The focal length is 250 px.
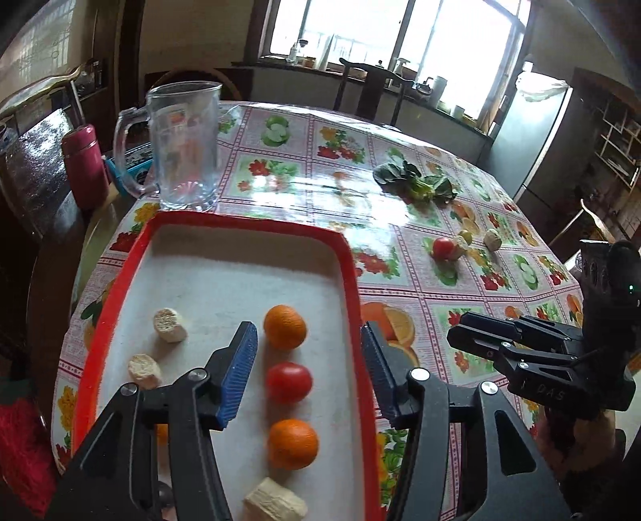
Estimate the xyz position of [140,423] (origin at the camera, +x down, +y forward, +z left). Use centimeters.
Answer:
(5.1, 5.2, 5.3)

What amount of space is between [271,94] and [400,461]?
1.708m

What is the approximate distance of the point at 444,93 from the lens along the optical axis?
125.3 cm

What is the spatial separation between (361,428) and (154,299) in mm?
202

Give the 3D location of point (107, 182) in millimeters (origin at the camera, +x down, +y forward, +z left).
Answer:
(-136, 299, 339)

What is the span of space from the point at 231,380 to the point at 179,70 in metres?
1.836

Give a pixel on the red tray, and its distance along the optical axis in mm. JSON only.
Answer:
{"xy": [320, 274], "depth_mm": 250}

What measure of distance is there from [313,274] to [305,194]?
5.70 inches

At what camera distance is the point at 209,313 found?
197 millimetres

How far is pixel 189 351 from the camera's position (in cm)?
17.1

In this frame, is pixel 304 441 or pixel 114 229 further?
pixel 114 229

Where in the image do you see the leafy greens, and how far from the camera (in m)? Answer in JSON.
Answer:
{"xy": [417, 182], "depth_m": 0.391}

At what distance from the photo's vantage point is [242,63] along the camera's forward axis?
113.1 centimetres

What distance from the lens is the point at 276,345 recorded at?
17.7 centimetres

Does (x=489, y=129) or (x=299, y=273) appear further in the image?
(x=489, y=129)

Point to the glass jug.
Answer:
[182,146]

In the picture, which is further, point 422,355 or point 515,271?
point 515,271

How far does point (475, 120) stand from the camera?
133.9cm

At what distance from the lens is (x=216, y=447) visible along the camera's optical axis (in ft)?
0.419

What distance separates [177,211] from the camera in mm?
224
